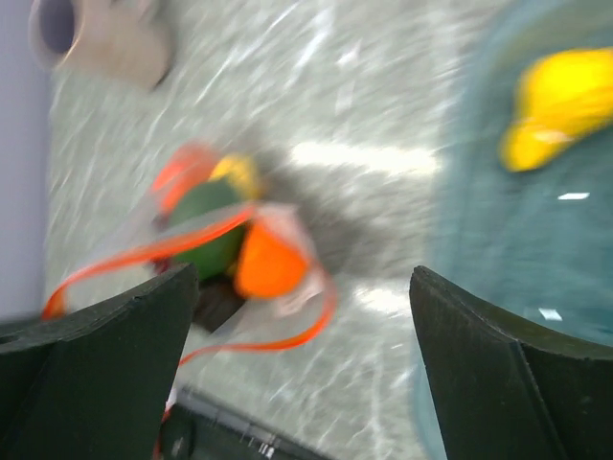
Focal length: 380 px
Sideways distance, fingertips to the yellow toy fruit seen at 565,93?

17.0cm to the right

Give the distance from the end effector fingertips to the green avocado.

approximately 17.7cm

What's the forward offset of the yellow toy fruit seen at 565,93 from the fingertips along the tool axis?

approximately 14.5cm

